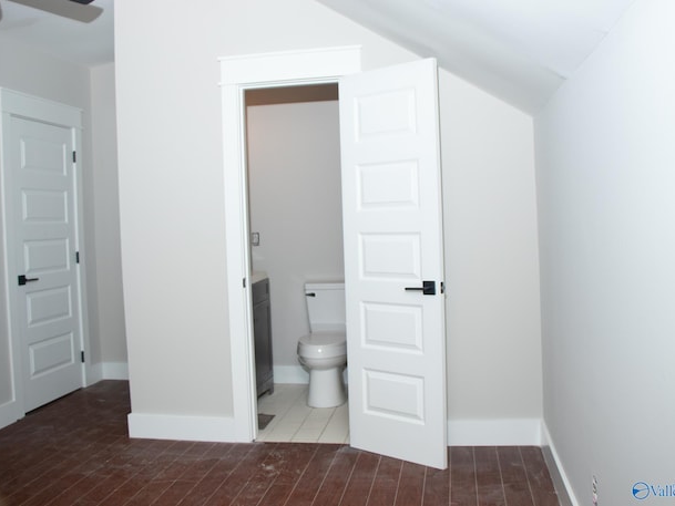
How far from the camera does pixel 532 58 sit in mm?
2239

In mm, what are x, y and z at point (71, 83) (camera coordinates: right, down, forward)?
(-2068, -1319, 4651)

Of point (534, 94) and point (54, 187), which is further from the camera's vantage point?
point (54, 187)

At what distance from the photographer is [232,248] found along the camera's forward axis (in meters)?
3.47

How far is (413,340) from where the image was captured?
10.1 feet

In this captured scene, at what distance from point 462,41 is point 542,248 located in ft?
3.79

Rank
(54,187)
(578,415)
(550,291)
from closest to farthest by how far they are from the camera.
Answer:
(578,415) → (550,291) → (54,187)

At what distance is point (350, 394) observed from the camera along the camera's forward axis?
10.9ft

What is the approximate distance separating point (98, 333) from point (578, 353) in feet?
12.9

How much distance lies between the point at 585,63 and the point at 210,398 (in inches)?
107

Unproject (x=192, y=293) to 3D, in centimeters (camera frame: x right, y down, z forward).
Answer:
(-87, 25, 357)

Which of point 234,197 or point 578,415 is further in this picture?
point 234,197

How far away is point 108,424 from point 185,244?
1.33 meters

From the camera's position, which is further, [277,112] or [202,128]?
[277,112]

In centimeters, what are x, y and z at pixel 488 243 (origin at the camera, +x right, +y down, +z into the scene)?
(83, -5, 325)

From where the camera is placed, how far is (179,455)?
3.33m

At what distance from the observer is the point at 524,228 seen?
3.22 m

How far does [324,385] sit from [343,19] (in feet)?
7.74

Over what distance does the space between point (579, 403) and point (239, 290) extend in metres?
1.94

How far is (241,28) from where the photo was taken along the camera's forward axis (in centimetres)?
344

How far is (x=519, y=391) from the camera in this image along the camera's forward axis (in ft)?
10.7

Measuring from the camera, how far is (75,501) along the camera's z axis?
2.79m

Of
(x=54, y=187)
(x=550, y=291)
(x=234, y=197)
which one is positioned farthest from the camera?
(x=54, y=187)
